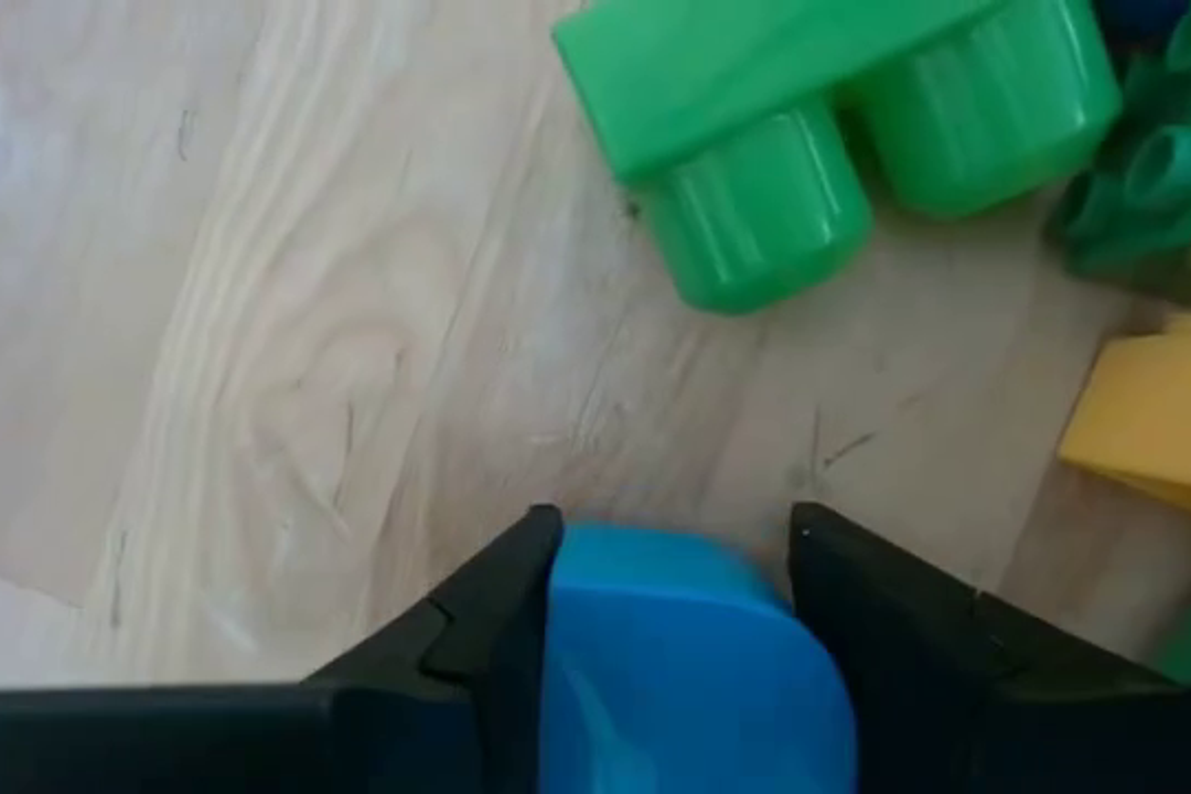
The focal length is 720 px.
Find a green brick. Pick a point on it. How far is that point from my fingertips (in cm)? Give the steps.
Where the fingertips would meet: at (670, 529), depth ~ 11.0 cm
Green brick: at (819, 111), depth ~ 8.4 cm
Ahead = object depth - fingertip depth = 8.4 - 11.0 = -2.6 cm
Right of the fingertips ~ 1.5 cm
Down from the fingertips ~ -5.3 cm
Straight-line distance = sqrt(ahead**2 + right**2 + down**2) = sqrt((-2.6)**2 + 1.5**2 + (-5.3)**2) = 6.1 cm
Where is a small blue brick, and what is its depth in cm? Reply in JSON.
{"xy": [678, 658], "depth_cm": 8.1}
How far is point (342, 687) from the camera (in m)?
0.039
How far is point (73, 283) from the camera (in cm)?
12.2
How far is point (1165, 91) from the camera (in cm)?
8.2
